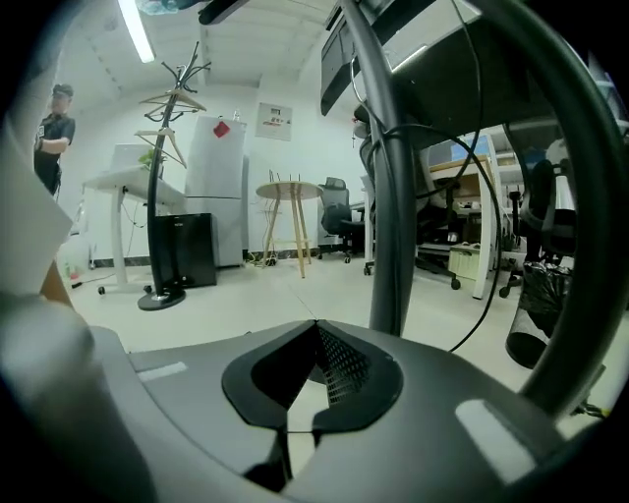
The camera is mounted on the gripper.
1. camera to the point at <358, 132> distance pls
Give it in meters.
0.846 meters.
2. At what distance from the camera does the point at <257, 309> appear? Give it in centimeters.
62.2 centimeters.
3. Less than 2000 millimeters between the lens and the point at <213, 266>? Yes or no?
Yes.
